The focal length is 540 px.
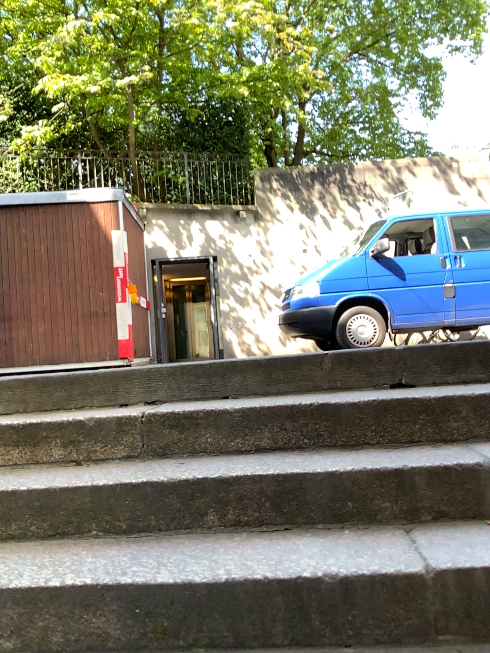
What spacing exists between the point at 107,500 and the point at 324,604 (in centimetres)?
72

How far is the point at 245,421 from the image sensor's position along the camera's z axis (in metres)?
1.92

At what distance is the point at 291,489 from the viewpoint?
1588 millimetres

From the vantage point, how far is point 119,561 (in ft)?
4.69

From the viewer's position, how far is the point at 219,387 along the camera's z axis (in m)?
2.25

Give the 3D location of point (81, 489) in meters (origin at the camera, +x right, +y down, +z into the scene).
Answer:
(-0.50, 0.50, 1.66)

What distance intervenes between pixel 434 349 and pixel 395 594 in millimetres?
1179

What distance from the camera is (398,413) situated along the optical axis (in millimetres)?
1872

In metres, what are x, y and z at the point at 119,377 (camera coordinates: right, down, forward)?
(-0.54, 0.23, 2.31)

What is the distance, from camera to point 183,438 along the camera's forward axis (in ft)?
6.33

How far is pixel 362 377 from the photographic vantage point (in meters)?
2.18

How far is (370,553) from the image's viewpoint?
1.35 metres

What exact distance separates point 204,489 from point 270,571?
0.38m

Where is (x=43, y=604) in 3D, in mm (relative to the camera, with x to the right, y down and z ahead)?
(-496, 686, 1328)

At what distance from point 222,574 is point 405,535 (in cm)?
50

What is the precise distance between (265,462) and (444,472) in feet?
1.75

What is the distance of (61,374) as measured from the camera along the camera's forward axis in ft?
7.77

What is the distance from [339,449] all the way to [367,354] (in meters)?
0.50
